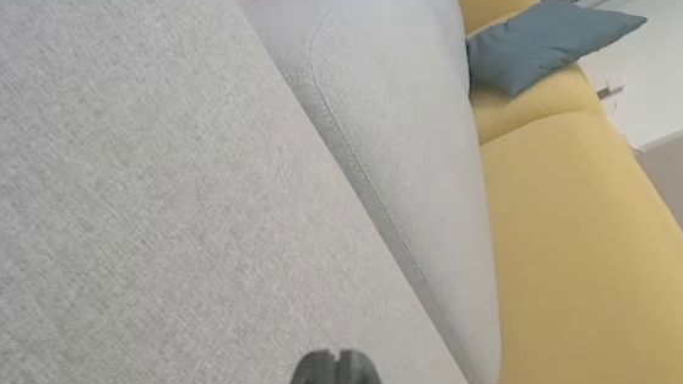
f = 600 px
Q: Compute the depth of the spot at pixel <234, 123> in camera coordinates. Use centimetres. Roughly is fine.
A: 33 cm.
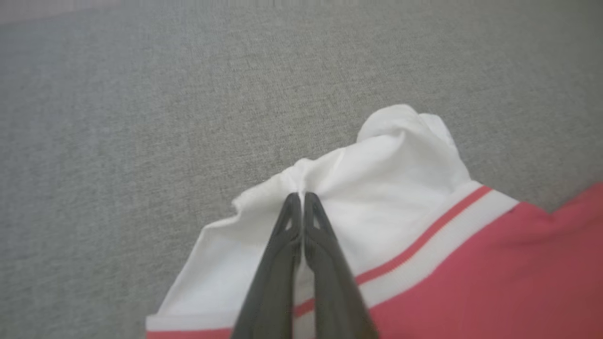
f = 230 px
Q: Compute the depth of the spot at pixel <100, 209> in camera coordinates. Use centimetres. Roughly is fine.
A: 10 cm.
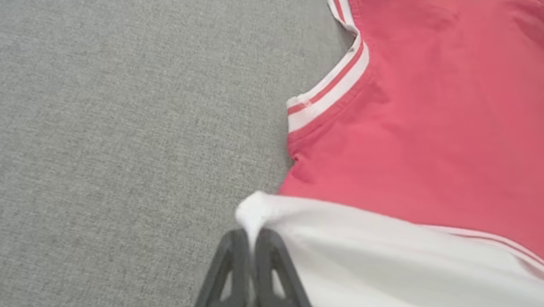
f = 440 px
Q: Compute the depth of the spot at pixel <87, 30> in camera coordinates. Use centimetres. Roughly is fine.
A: 26 cm.
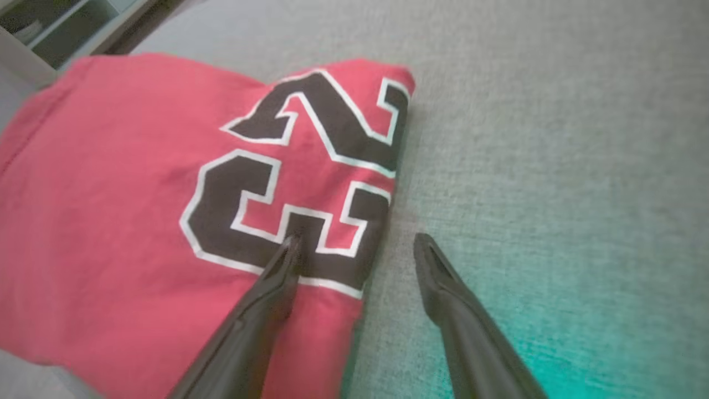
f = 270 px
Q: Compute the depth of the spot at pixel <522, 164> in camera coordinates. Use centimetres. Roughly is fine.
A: 9 cm.
